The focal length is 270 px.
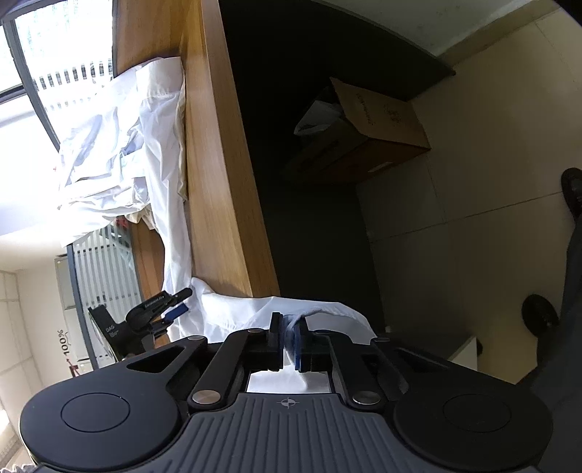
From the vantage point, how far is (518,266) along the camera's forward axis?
1.793ft

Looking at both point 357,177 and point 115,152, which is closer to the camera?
point 115,152

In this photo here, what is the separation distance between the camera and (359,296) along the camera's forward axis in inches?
41.47

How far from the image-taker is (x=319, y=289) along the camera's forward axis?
98.4 cm

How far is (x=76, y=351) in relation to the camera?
166.6cm

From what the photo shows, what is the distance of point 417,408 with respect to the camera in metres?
0.05

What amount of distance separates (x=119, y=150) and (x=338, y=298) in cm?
86.2

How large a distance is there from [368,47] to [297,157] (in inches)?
15.07

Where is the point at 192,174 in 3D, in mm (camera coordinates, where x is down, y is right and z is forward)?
(-110, -139, 348)

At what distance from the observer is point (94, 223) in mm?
576

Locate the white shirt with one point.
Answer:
(233,309)

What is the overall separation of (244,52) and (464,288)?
0.85 metres

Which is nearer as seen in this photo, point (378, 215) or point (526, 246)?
point (526, 246)

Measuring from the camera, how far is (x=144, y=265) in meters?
0.71

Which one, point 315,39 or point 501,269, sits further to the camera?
point 501,269

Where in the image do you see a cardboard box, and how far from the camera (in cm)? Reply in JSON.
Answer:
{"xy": [364, 134], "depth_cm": 57.8}

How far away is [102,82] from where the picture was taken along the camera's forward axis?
368mm

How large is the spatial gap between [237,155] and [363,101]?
520 mm

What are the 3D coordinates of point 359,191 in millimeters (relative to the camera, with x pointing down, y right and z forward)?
(-250, 264, 1050)
